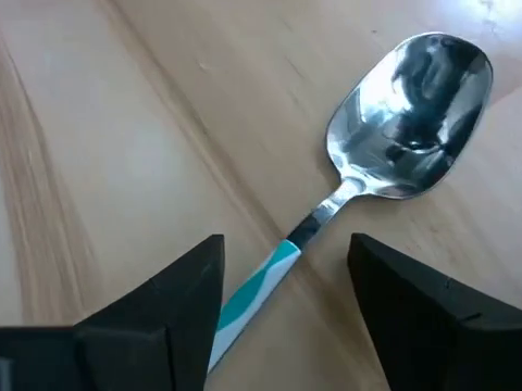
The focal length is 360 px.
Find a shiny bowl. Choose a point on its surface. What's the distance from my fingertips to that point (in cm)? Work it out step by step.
Where the fingertips would meet: pixel (296, 253), depth ≈ 10.9 cm
Shiny bowl: pixel (411, 109), depth ≈ 10.0 cm
Forward = object depth - fingertip depth = 10.0 - 10.9 = -0.9 cm
Right of the fingertips ≈ 3.2 cm
Down from the fingertips ≈ -4.2 cm
Total distance = √(forward² + right² + down²) = √((-0.9)² + 3.2² + (-4.2)²) = 5.4 cm
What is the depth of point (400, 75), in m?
0.10
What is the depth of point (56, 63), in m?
0.14
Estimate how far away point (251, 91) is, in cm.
12.4
